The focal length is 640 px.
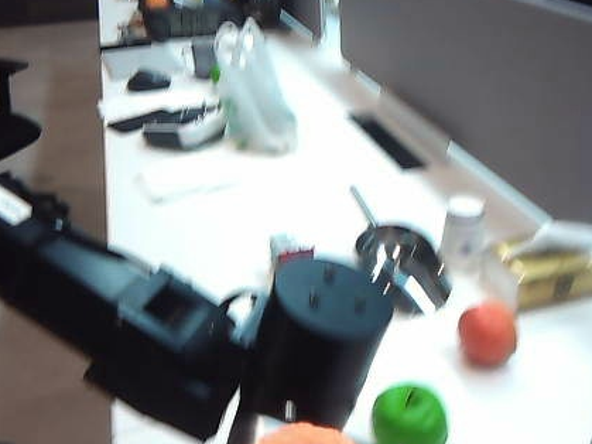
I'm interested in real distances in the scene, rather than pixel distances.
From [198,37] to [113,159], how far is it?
3.614 ft

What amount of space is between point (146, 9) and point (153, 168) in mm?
1259

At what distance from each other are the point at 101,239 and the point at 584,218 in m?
2.08

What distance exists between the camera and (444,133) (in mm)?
1366

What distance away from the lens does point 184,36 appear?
2366 millimetres

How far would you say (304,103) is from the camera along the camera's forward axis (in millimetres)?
1709

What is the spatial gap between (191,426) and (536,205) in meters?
0.88

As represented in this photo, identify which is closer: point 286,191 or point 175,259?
point 175,259

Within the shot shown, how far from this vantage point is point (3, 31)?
5.70 m

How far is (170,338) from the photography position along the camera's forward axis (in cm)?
34.2

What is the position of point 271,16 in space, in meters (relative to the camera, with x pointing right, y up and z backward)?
(-0.090, 0.786, -2.477)

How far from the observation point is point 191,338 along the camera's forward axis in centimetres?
34.7

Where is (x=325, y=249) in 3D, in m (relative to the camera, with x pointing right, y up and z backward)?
(0.048, -0.045, -1.045)

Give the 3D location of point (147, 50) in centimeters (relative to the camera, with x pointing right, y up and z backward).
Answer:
(-49.7, 57.8, -221.5)

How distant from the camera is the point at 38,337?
2106 millimetres

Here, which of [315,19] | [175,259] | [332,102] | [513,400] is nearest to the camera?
[513,400]

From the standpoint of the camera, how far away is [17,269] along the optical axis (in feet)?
1.18

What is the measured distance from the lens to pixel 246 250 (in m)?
1.05

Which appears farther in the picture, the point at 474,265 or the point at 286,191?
the point at 286,191

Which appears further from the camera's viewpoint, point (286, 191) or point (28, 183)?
point (28, 183)

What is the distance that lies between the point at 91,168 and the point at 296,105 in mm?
1866

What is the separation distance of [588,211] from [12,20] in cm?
574.4

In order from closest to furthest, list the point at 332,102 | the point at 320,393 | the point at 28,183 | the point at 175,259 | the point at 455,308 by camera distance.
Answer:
the point at 320,393, the point at 455,308, the point at 175,259, the point at 332,102, the point at 28,183
